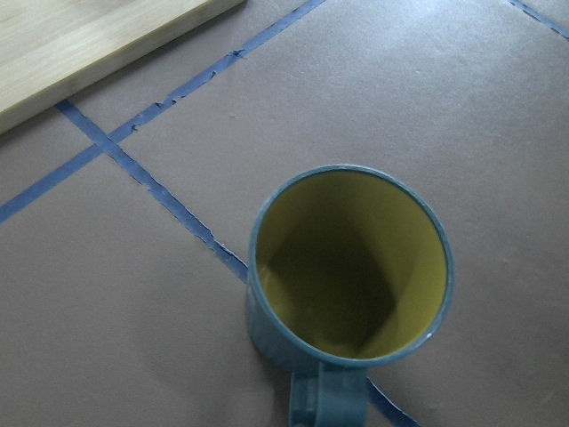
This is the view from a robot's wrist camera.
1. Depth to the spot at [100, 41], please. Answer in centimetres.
30
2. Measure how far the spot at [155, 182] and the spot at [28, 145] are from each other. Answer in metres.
0.09
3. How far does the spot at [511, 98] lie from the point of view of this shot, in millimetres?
351
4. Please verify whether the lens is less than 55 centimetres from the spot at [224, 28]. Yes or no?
Yes.
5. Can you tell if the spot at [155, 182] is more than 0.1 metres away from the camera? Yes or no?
Yes.
